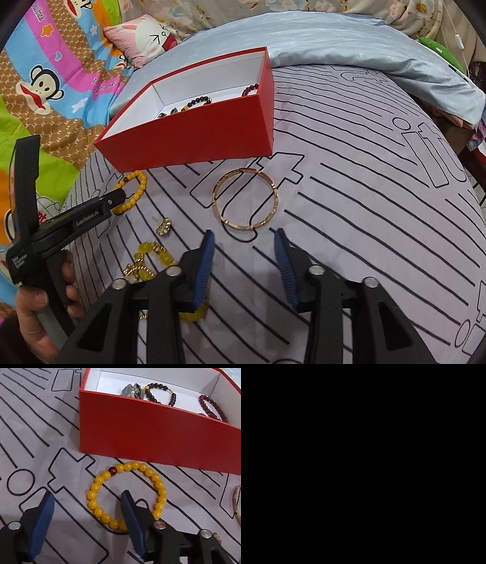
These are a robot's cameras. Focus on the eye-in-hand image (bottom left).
Seen from the camera, the red box at (165, 435) lies at a depth of 5 in.
Seen from the camera, the bed at (1, 443) lies at a depth of 5 in.
Seen from the camera, the point at (58, 519) lies at a depth of 4 in.
Seen from the camera, the point at (70, 493) lies at a depth of 5 in.
Seen from the camera, the point at (225, 436) lies at a depth of 5 in.
Seen from the camera, the point at (98, 562) lies at a depth of 4 in.
The photo places the point at (162, 379) at a depth of 10 in.
The z-distance from the camera to the point at (84, 435) is 5 in.
